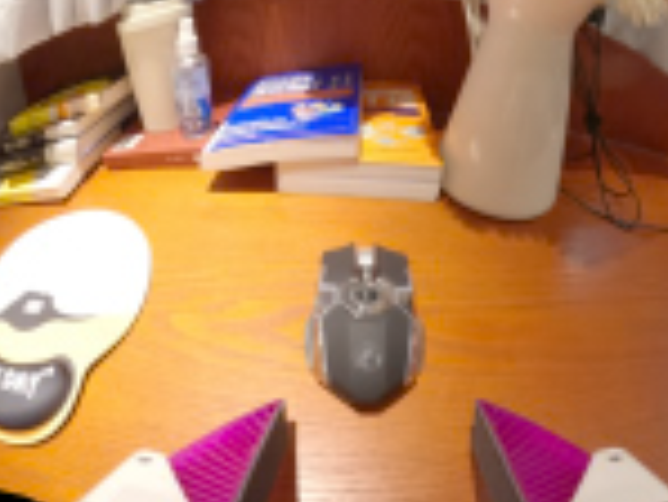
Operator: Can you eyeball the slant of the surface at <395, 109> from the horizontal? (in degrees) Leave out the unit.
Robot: 2
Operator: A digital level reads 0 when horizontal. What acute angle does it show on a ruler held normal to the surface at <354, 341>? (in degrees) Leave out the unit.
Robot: 71
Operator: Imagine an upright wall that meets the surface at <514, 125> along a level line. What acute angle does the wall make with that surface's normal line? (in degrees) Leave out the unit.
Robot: 79
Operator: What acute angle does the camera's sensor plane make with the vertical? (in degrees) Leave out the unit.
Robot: 43
